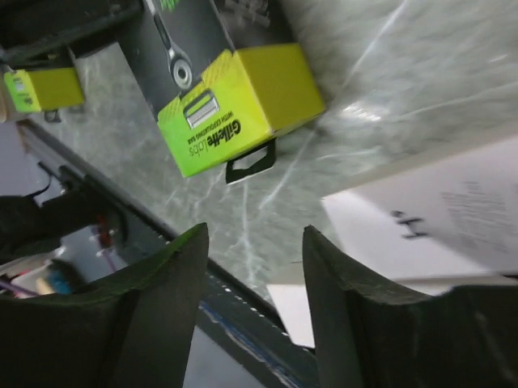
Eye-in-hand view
gripper tip distance to the box at [220, 68] ... 8.8 cm
